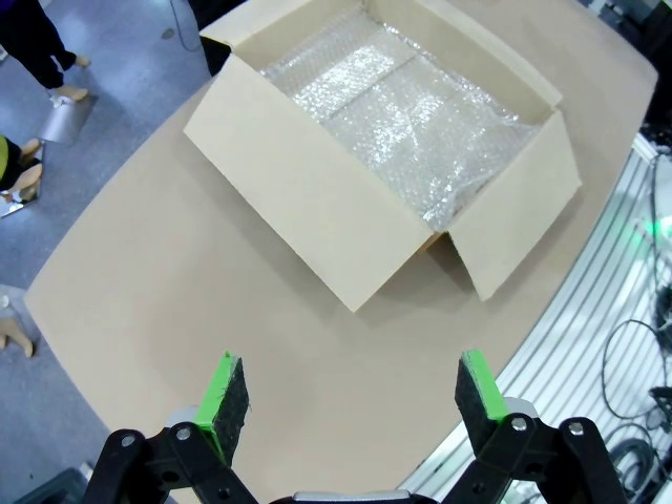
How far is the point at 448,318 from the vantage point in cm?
46.3

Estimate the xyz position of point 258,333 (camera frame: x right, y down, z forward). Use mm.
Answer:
(-95, 94, 461)

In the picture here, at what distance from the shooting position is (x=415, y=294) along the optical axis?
47.0cm

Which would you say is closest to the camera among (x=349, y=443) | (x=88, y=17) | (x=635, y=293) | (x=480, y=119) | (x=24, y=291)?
(x=349, y=443)

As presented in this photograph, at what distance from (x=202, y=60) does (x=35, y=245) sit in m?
1.21

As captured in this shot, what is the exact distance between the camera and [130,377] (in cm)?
44.9

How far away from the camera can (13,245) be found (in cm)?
141.2

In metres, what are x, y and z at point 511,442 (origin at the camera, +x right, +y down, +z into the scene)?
(0.045, 0.047, 0.083)

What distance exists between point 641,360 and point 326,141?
29.31 inches

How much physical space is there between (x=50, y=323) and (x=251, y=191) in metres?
0.38

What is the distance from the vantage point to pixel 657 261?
622mm

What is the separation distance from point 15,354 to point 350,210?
1.84 m

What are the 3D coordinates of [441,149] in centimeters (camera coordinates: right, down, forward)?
(14.5, -14.9, 49.5)

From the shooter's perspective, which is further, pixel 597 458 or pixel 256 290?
pixel 256 290

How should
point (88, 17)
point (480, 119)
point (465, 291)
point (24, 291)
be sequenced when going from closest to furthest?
point (465, 291) → point (480, 119) → point (24, 291) → point (88, 17)

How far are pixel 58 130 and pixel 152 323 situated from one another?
1.78 m

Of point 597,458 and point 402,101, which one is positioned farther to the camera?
point 402,101

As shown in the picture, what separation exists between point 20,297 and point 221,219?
160.5 centimetres

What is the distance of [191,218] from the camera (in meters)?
0.49

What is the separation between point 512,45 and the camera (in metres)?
0.55

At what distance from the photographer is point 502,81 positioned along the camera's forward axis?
457 mm

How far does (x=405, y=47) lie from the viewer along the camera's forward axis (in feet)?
1.73

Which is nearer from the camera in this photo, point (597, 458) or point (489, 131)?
point (597, 458)
